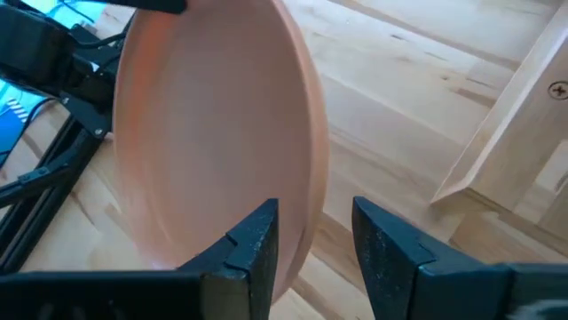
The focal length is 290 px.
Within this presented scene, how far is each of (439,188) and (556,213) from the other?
6.72 inches

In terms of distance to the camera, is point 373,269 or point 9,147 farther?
point 9,147

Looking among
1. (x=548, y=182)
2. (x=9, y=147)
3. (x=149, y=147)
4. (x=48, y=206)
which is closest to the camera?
(x=548, y=182)

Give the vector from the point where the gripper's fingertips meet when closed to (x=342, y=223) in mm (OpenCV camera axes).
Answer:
(46, 48, 198)

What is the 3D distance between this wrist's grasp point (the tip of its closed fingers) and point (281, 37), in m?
0.07

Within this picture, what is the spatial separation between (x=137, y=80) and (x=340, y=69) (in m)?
0.23

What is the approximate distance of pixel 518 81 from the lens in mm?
271

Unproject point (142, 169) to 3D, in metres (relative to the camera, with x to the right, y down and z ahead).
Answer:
(-0.105, 0.006, 0.205)

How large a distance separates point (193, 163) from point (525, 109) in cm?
17.1

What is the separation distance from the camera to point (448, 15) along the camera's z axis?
312mm

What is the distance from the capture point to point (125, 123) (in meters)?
0.20

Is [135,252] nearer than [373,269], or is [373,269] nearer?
[373,269]

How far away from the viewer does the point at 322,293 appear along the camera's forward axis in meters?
0.30

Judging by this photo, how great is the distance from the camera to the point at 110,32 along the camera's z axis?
50.1 cm

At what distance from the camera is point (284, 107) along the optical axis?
4.79 inches

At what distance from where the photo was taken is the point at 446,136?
0.950 ft

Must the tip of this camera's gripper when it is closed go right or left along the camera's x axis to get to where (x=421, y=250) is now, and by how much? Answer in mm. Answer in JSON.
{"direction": "right", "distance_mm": 20}

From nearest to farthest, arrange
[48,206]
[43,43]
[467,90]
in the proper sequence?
[467,90] < [43,43] < [48,206]

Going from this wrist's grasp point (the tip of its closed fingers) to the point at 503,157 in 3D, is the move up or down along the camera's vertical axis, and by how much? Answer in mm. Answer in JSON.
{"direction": "up", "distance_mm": 20}

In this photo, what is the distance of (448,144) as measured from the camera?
28.8 centimetres

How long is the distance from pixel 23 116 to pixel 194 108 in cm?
58.1

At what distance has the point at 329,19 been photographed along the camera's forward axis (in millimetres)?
361

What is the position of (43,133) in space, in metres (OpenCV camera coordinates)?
(-0.439, -0.048, 0.508)

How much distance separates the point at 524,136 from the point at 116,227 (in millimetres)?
466

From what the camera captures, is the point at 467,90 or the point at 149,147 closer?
the point at 149,147

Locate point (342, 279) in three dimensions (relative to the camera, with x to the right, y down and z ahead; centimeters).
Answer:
(5.4, 12.2, 29.6)

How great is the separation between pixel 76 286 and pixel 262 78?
0.11 meters
